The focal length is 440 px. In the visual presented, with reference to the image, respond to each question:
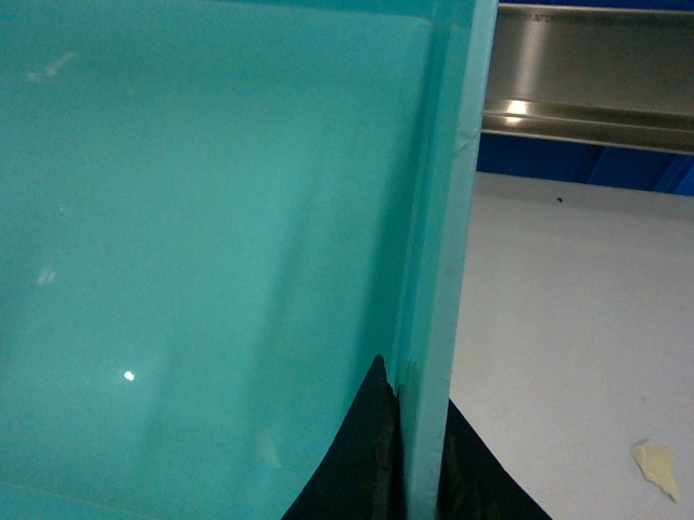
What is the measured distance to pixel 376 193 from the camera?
0.598ft

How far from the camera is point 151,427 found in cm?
16.9

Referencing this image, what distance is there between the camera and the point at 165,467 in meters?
0.17

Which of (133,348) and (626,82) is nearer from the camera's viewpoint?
(133,348)

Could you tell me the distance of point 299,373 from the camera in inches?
6.64

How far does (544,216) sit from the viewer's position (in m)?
0.43

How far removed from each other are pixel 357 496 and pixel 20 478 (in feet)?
0.58

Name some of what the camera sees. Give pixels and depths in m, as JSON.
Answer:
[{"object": "pale grey tabletop", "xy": [565, 325], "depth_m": 0.360}, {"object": "small pale scrap", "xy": [657, 469], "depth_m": 0.293}]

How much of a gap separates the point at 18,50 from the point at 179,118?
9.3cm

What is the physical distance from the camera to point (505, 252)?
0.40 m

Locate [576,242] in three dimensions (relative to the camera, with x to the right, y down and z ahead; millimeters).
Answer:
(209, -25, 409)

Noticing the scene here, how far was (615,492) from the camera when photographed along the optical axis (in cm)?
28.7

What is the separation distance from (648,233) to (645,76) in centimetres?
15.7

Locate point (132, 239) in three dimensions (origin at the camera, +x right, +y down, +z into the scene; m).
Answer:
(-0.096, -0.012, 0.188)

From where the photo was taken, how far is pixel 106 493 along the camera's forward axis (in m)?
0.16

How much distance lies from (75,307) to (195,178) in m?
0.07

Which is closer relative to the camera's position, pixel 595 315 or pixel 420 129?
pixel 420 129
